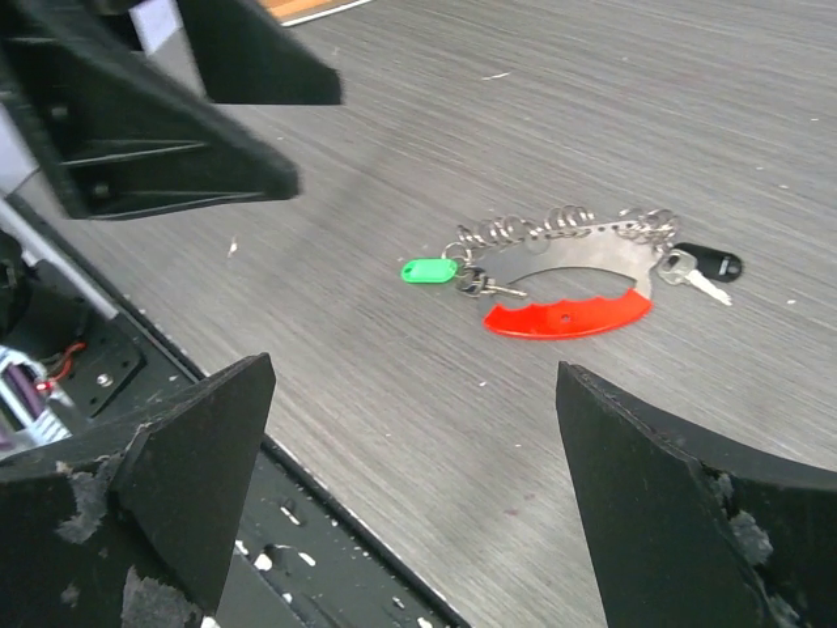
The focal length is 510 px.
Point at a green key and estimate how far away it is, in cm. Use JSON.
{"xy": [437, 268], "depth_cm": 40.3}
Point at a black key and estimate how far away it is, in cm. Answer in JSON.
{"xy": [722, 267], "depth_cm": 35.1}
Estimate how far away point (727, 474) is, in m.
0.07
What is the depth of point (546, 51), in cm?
46.9
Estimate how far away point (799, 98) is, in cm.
38.7
